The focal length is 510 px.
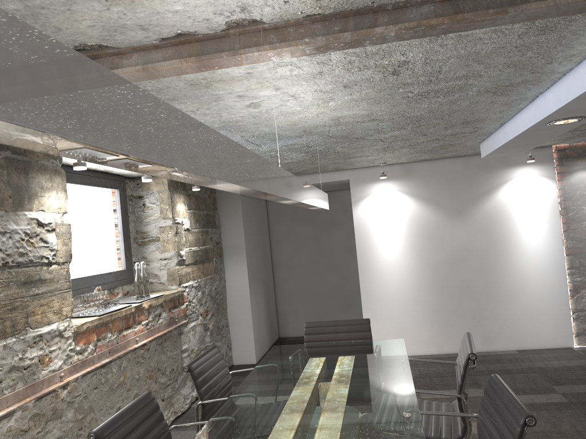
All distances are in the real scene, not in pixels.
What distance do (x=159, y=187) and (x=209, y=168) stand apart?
380 cm

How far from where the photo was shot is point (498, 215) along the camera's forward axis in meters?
5.50

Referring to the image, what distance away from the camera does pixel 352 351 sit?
3202mm

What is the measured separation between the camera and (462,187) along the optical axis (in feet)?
18.3

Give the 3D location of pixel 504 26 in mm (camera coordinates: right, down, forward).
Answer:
(748, -683, 1795)

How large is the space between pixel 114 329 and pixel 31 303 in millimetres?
841

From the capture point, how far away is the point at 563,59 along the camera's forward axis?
7.45 feet

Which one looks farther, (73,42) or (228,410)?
(228,410)

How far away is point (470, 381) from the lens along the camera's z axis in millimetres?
4578

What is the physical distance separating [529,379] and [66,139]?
4.80 meters

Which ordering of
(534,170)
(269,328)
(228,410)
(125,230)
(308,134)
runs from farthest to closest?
(269,328)
(534,170)
(125,230)
(308,134)
(228,410)

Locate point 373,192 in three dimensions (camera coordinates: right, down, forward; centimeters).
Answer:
(91, -30, 573)

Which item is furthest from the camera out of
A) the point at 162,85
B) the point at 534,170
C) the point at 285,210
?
the point at 285,210

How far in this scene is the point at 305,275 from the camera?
7.23 meters

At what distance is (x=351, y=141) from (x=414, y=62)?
181 cm

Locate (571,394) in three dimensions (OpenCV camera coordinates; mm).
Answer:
(2208, 1391, 4025)

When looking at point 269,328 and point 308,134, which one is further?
point 269,328

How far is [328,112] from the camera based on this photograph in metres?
2.88

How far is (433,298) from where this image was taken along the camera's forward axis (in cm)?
561

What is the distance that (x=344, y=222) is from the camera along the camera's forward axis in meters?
7.14

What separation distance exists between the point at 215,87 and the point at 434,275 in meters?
4.09

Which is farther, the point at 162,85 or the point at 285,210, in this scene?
the point at 285,210

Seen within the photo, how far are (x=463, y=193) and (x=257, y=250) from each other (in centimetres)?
262
